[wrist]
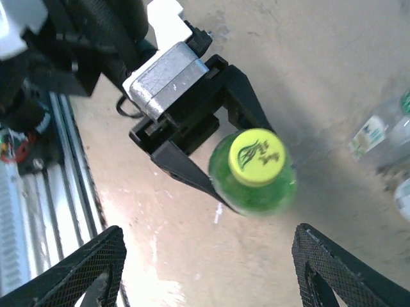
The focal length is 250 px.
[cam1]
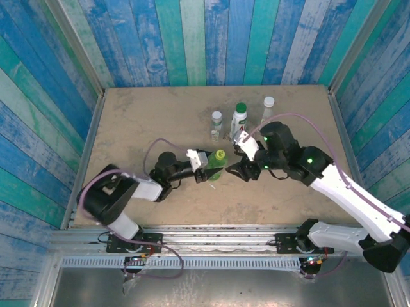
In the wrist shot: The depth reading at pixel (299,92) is 16.6 inches.
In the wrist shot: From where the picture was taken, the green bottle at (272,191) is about 6.3 inches away.
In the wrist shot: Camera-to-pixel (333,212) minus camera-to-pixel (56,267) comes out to 10.7 inches.
